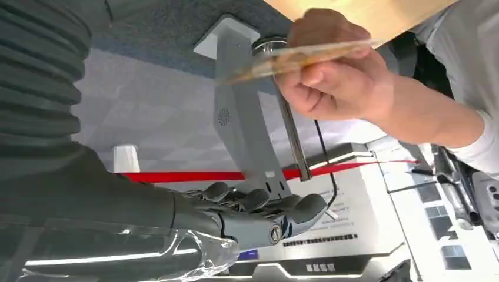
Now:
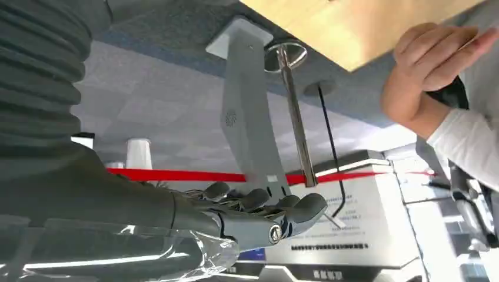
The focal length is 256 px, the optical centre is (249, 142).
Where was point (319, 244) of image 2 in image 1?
[310, 238]
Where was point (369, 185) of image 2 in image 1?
[355, 176]
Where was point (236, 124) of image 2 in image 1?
[230, 123]
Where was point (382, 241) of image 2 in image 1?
[370, 230]
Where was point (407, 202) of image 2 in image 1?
[391, 190]
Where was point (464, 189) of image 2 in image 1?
[447, 172]
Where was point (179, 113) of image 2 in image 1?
[167, 116]
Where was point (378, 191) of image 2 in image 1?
[363, 182]
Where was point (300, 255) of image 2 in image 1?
[293, 251]
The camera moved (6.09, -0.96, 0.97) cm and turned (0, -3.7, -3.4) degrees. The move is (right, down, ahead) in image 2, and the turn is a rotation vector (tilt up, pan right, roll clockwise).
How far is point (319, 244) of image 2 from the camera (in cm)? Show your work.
Match in image 1: (310, 238)
Lens distortion: small
Without the rotation = (310, 238) rotated by (0, 3.7, 3.4) degrees = (322, 244)
Shift in x = 322 - 319 = 3 px, too small to triangulate
Depth: about 531.1 cm
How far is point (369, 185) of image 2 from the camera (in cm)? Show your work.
Match in image 1: (355, 176)
Lens distortion: small
Without the rotation = (355, 176) rotated by (0, 3.7, 3.4) degrees = (373, 184)
Shift in x = 373 - 369 = 4 px, too small to triangulate
Depth: about 488.1 cm
